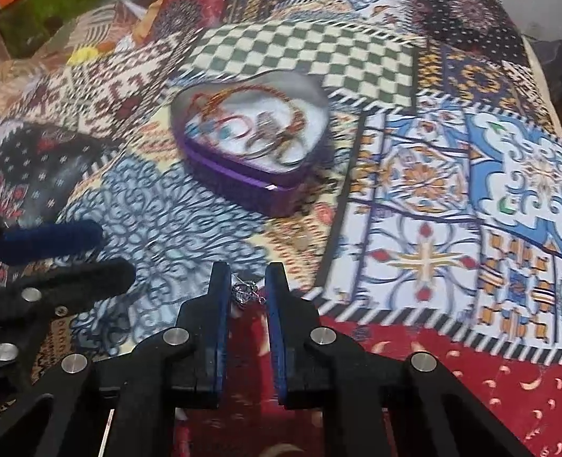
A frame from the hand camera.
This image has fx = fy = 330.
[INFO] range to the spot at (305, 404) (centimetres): 7.3
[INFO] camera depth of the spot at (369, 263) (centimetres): 16.0
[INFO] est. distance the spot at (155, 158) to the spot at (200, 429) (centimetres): 16.2
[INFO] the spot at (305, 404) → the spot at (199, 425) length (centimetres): 5.2
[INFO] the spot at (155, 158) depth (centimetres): 19.6
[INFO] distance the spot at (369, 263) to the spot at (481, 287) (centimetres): 6.4
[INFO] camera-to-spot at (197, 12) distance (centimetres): 49.5
